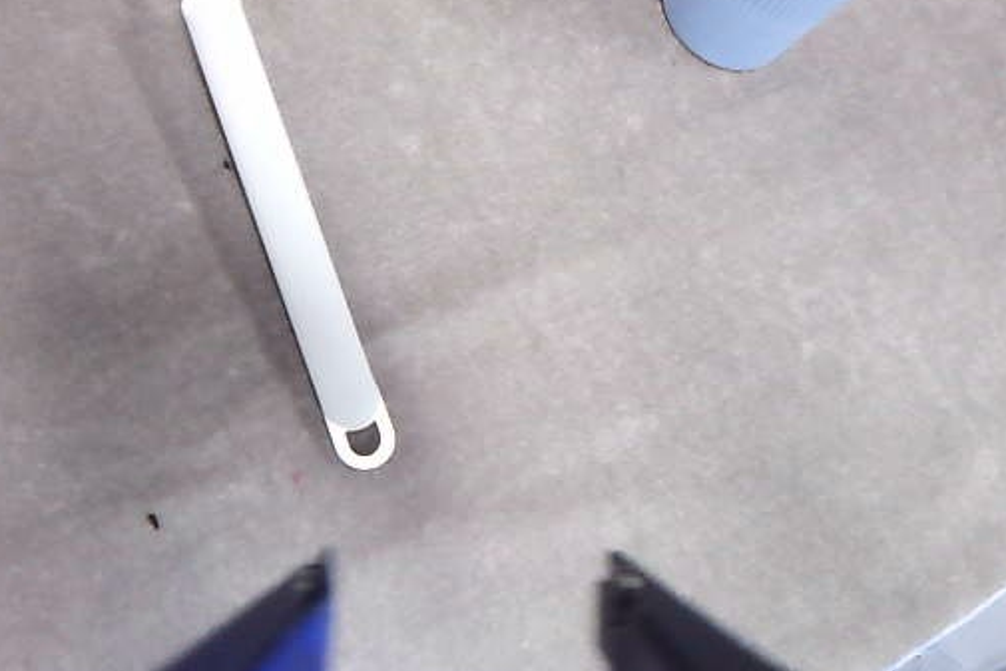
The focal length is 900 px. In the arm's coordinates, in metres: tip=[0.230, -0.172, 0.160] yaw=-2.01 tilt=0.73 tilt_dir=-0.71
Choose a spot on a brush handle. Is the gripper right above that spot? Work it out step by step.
Brush handle: at (353, 405)
Where the gripper would land: (356, 654)
Gap right in the picture ≈ -0.004 m
Gap up in the picture ≈ 0.075 m
Picture right, in the arm's axes = (cos(yaw), sin(yaw)) = (cos(-2.01), sin(-2.01)) = (-0.425, -0.905)
Picture up, in the arm's axes = (-sin(yaw), cos(yaw)) = (0.905, -0.425)
Move = gap right · picture right + gap up · picture up = -0.004 · (-0.425, -0.905) + 0.075 · (0.905, -0.425) = (0.070, -0.028) m
Goal = tip + move = (0.230, -0.172) + (0.070, -0.028) = (0.300, -0.200) m
Distance to move = √(0.070² + (-0.028)²) = 0.075 m
Lined up (within 0.02 m)? 0.075 ≥ 0.02, so no
